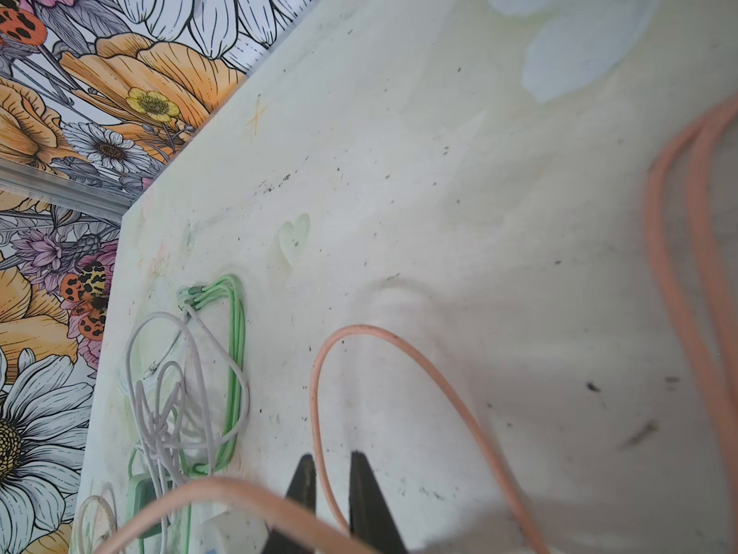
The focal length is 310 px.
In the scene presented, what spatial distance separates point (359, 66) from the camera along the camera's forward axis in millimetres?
197

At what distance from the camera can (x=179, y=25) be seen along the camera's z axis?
295 millimetres

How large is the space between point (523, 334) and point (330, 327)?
95 millimetres

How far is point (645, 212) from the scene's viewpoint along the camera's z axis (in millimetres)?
103

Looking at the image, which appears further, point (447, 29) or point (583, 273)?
point (447, 29)

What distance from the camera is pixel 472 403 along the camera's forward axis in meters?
0.120

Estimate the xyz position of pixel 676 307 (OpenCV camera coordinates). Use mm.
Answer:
(82, 8, 95)

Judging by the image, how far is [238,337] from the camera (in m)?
0.223

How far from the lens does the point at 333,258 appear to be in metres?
0.181

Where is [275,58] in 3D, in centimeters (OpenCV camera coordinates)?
(-8.4, -17.7, 27.2)

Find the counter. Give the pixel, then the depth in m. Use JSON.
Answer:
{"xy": [395, 406], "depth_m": 0.137}

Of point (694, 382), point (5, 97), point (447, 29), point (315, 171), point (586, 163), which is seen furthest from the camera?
point (5, 97)

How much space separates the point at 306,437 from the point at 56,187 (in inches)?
28.70

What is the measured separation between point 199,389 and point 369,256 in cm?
20.6

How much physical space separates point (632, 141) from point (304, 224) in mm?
156

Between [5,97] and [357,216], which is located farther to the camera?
[5,97]

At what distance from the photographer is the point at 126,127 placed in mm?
426

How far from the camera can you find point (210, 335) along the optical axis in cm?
22.6
